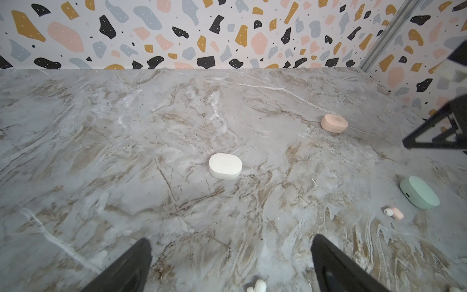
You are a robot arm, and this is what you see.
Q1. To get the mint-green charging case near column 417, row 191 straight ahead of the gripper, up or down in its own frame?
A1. down

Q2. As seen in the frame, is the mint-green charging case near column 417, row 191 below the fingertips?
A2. no

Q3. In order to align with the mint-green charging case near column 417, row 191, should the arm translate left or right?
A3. right

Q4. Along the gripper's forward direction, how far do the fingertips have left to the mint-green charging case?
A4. 0.185 m

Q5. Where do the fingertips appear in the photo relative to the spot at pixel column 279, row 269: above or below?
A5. above

